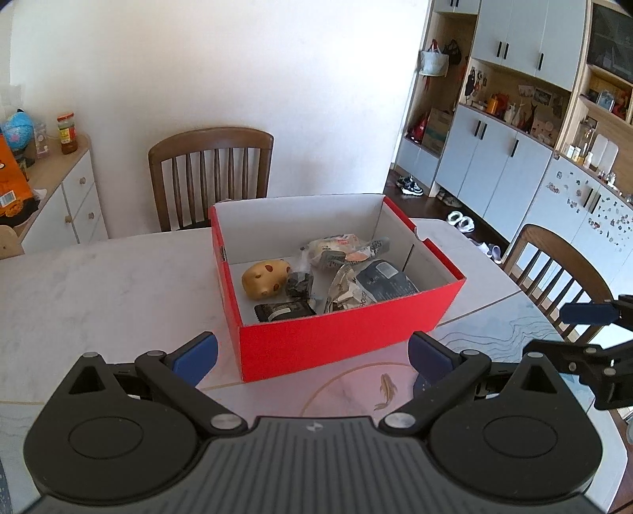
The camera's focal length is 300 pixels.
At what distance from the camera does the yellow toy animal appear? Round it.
about 15 inches

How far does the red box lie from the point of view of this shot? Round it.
about 17 inches

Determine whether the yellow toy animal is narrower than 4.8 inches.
yes

